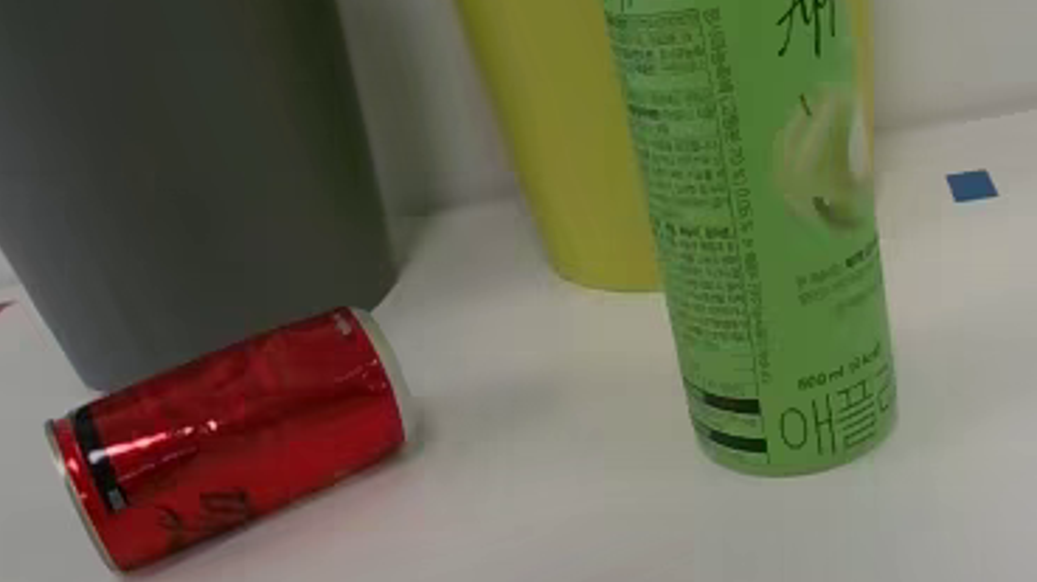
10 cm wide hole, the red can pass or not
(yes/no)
yes
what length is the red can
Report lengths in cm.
10.1 cm
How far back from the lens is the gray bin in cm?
41.6 cm
